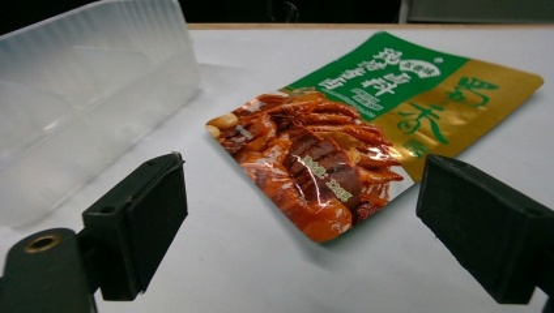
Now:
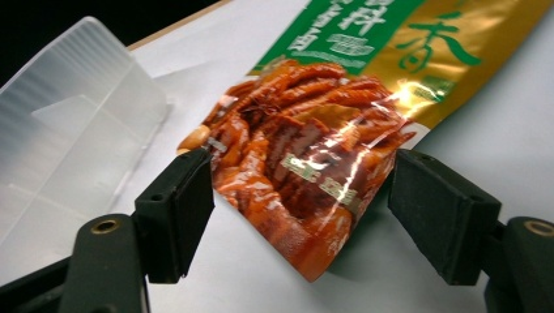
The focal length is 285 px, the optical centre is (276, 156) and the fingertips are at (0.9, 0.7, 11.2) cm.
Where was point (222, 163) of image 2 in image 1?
[247, 147]
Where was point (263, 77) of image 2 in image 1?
[294, 97]
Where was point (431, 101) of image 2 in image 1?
[413, 155]
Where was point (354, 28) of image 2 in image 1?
[372, 89]
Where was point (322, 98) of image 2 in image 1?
[339, 127]
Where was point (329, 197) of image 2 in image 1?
[331, 192]
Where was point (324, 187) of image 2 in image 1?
[329, 184]
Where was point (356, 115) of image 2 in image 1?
[361, 146]
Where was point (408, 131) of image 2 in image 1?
[396, 171]
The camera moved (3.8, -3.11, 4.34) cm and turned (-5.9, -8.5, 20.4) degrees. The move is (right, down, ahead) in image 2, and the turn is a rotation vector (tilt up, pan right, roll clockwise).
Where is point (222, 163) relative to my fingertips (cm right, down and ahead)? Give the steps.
In image 1: (247, 147)
Lens distortion: small
With the camera's turn undone = (247, 147) rotated by (5.9, 8.5, -20.4) degrees = (282, 121)
Shift in x = 282 − 222 = 60 px
Pixels from centre = 282 − 276 = 6 px
Depth = (focal length × move right − pixels from centre × move ahead) / shift = (285 × 3.8 − 6 × 4.34) / 60 = (1083 − 26.04) / 60 = 1056.96 / 60 = 17.6 cm
Right of the camera = (x − centre x) × depth / focal length = (222 − 276) × 17.6 / 285 = -3.3 cm
Down from the camera = (y − centre y) × depth / focal length = (163 − 156) × 17.6 / 285 = 0.4 cm
Offset = (right, down, depth) − fingertips = (-3.3, 0.4, 17.6) − (0.9, 0.7, 11.2) = (-4.2, -0.3, 6.4) cm
Between the fingers? no
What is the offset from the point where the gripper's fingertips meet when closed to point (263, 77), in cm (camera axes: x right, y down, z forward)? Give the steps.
In image 1: (294, 97)
Lens distortion: small
With the camera's turn undone = (294, 97) rotated by (5.9, 8.5, -20.4) degrees = (309, 55)
Shift in x = 309 − 263 = 46 px
Pixels from centre = 309 − 276 = 33 px
Depth = (focal length × move right − pixels from centre × move ahead) / shift = (285 × 3.8 − 33 × 4.34) / 46 = (1083 − 143.22) / 46 = 939.78 / 46 = 20.4 cm
Right of the camera = (x − centre x) × depth / focal length = (263 − 276) × 20.4 / 285 = -0.9 cm
Down from the camera = (y − centre y) × depth / focal length = (77 − 156) × 20.4 / 285 = -5.7 cm
Offset = (right, down, depth) − fingertips = (-0.9, -5.7, 20.4) − (0.9, 0.7, 11.2) = (-1.8, -6.4, 9.2) cm
Between the fingers? no
